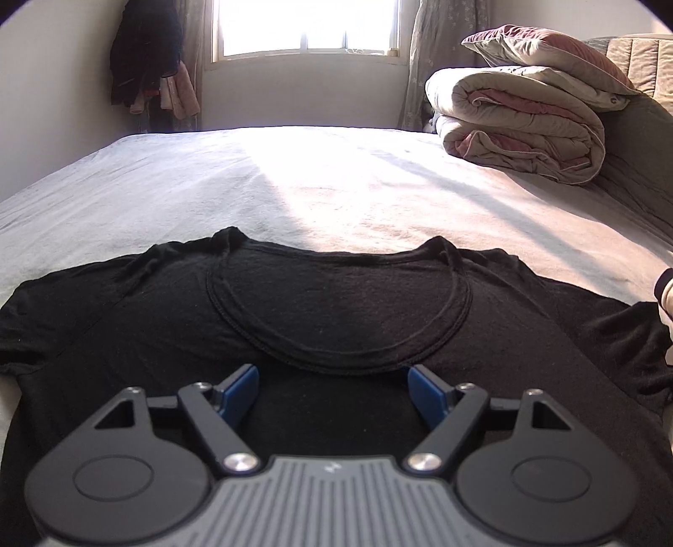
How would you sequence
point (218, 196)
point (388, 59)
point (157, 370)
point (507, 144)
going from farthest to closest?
point (388, 59)
point (507, 144)
point (218, 196)
point (157, 370)

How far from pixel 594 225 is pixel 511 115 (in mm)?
411

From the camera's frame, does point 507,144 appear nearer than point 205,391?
No

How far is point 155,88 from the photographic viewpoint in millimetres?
1567

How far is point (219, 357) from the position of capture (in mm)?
159

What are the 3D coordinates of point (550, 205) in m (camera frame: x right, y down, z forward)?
(0.392, -0.164, 0.445)

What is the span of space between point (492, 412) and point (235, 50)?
2690mm

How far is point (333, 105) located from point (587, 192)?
1866 millimetres

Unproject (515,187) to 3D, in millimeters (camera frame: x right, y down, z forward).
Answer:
(357, -212, 507)

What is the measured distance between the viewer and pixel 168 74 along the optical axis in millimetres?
1521

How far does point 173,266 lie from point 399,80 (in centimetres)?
223.0

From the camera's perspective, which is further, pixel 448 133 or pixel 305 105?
pixel 305 105

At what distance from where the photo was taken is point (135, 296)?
19.8cm

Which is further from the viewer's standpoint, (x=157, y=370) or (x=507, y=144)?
(x=507, y=144)

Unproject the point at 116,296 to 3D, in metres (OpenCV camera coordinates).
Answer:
(-0.162, 0.000, 0.197)

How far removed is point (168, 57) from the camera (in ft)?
4.66

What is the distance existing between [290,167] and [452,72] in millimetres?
694

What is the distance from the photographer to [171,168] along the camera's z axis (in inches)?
22.40

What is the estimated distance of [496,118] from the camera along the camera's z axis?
2.037 ft

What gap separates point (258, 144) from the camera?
76.0 centimetres

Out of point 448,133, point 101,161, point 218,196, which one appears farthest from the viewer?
point 101,161

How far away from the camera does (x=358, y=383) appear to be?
0.495ft

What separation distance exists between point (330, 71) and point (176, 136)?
135.1 centimetres
